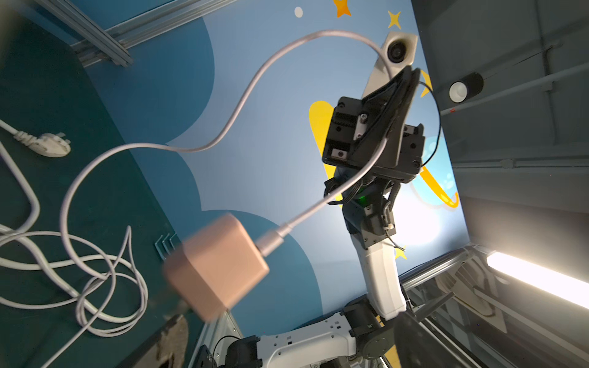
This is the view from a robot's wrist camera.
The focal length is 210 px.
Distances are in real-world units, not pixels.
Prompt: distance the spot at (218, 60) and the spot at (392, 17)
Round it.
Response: The distance is about 0.52 m.

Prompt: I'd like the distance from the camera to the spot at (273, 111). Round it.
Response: That's 0.61 m.

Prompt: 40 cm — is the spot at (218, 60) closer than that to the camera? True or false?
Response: false

